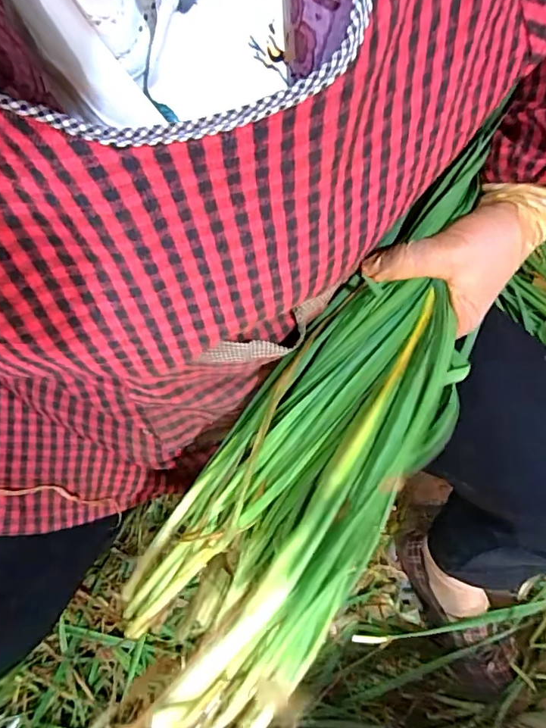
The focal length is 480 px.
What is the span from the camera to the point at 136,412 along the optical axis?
35.8 cm

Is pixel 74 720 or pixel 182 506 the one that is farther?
pixel 74 720

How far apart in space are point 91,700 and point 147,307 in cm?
64.1

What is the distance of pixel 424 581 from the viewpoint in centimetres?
70.0

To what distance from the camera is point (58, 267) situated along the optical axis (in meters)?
0.19

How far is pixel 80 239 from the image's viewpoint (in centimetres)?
18.2

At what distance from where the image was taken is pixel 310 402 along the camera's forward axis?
31.5 cm

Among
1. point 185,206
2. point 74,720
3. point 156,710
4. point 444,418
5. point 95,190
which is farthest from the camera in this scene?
point 74,720

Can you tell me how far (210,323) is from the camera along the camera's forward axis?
23.7cm

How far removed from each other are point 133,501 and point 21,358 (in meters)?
0.26

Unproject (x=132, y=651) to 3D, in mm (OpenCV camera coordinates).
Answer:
(-196, 398, 660)

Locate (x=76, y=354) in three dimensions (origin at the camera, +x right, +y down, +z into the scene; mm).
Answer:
(-95, -5, 227)

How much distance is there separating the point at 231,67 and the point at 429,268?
0.20 meters

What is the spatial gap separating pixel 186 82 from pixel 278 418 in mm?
199

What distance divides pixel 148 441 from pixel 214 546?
0.11m

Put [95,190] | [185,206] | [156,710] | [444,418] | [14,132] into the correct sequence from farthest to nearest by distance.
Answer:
[444,418], [156,710], [185,206], [95,190], [14,132]

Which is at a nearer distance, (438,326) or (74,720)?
(438,326)

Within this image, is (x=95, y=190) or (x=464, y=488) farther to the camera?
(x=464, y=488)

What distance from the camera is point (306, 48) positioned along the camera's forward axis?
0.551 feet

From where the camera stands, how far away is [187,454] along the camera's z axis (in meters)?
0.40

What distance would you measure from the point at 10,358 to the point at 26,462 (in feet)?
0.62

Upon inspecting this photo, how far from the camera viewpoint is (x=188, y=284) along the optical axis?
0.22 m

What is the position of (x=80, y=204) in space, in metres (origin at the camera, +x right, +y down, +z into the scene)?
(-0.068, -0.057, 0.166)
